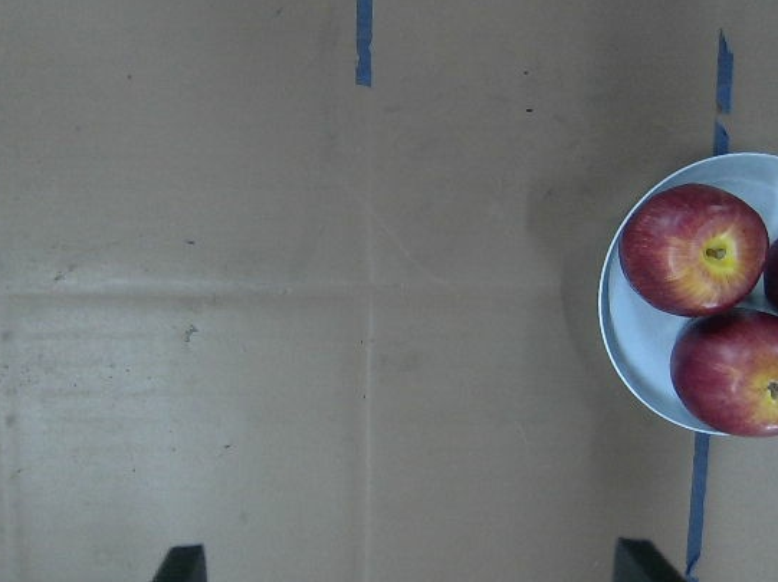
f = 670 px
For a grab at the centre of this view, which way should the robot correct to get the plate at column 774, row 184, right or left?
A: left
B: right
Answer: B
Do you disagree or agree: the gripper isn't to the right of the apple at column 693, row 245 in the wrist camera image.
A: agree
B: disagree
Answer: A
